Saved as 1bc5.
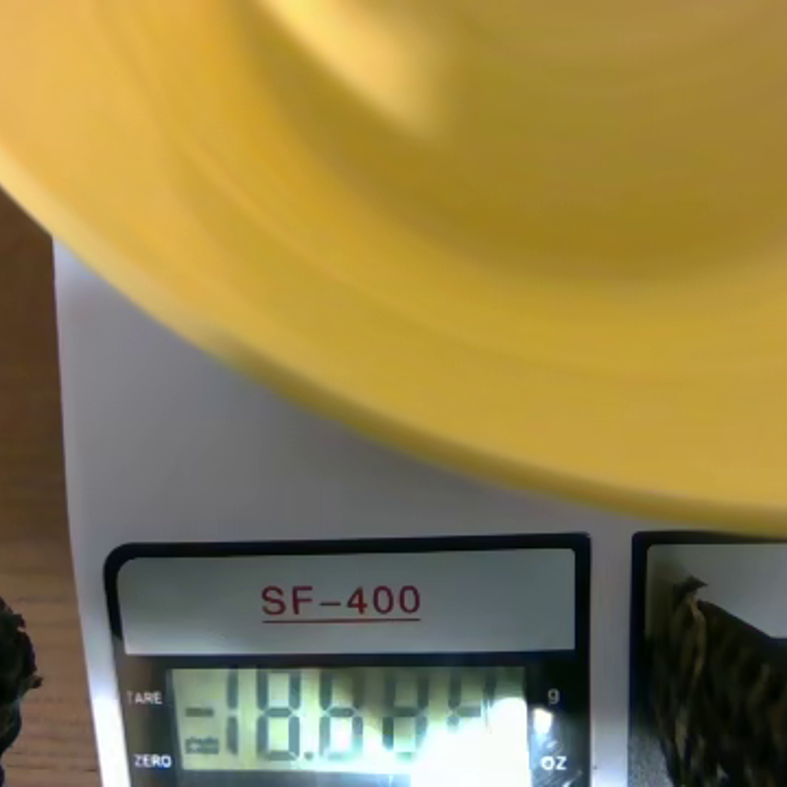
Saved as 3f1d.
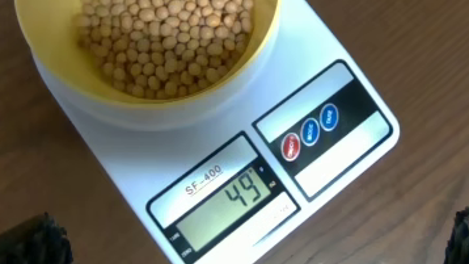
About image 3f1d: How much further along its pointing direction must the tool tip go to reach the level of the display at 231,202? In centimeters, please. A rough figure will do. 11
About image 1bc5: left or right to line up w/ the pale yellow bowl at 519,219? right
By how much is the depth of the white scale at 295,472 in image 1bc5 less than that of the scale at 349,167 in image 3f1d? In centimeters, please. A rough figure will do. 15
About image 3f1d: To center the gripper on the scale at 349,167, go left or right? right
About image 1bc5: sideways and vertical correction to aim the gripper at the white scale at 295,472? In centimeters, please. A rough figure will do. 1 left, 2 up
